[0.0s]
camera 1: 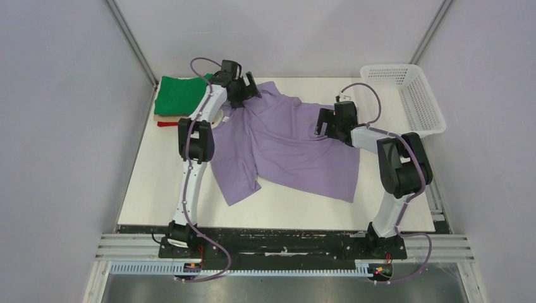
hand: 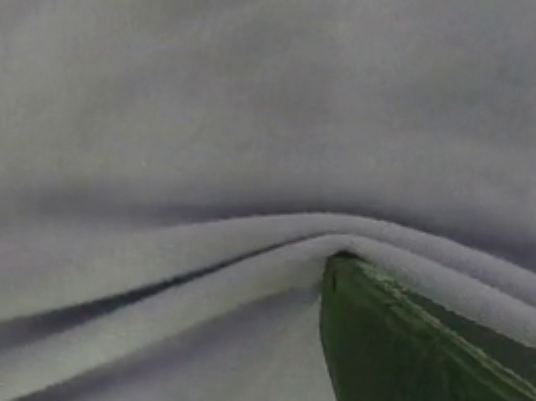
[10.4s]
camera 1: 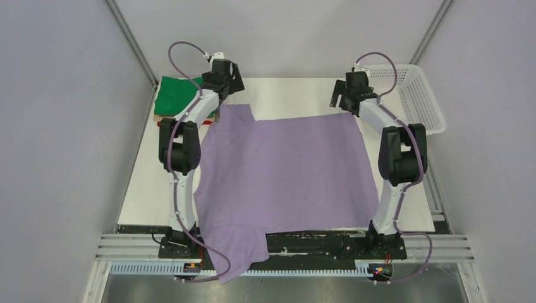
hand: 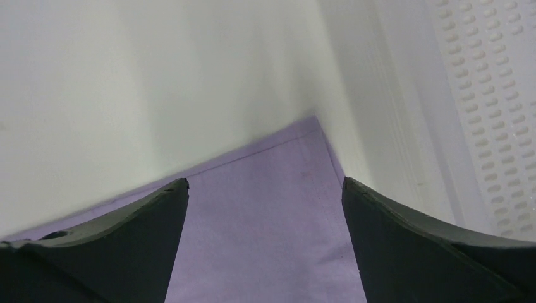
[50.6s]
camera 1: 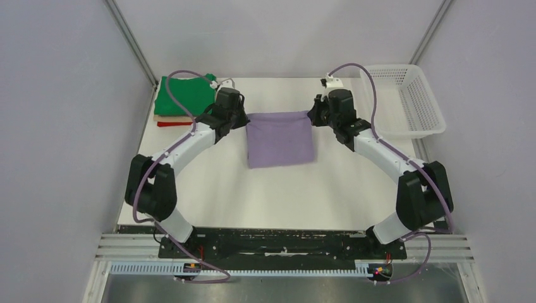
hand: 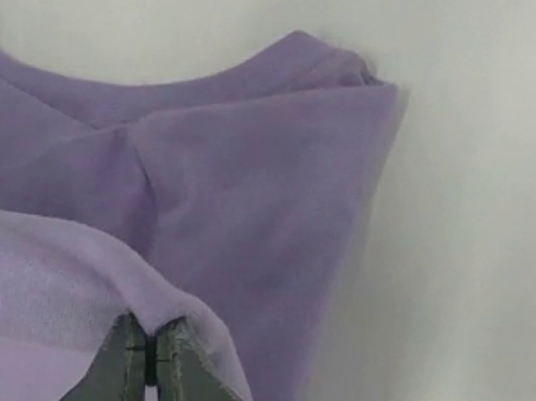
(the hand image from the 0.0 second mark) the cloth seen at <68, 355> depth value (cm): 16.6
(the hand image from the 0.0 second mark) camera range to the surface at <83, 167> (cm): 16.1
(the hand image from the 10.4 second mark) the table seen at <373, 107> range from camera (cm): 22.2
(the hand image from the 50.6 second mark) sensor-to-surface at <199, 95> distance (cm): 33.9
